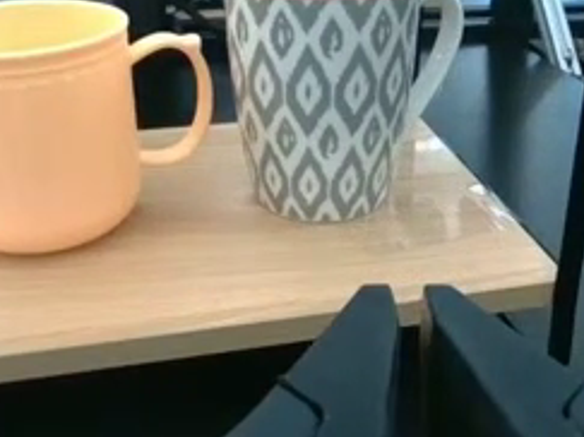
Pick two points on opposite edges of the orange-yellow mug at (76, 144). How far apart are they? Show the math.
Actual size ≈ 10.8 cm
Edges: (36, 1), (102, 234)
Size in pixels = √((102 − 36)² + (234 − 1)²) = 242 px
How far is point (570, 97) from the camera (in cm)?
64.8
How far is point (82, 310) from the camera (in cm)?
29.1
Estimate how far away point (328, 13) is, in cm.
30.0
